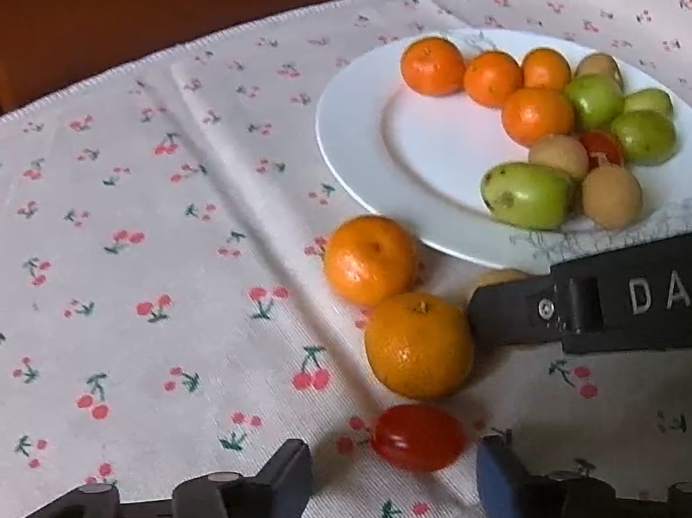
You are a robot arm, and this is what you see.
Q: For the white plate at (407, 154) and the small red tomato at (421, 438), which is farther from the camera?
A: white plate
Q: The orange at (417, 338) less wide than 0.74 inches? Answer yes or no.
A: No.
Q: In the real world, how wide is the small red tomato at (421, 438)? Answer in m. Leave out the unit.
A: 0.027
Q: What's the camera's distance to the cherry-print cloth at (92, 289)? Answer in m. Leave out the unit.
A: 0.210
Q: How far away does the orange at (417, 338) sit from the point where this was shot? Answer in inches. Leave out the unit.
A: 6.7
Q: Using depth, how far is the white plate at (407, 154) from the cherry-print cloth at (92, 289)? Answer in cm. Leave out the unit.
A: 14.7
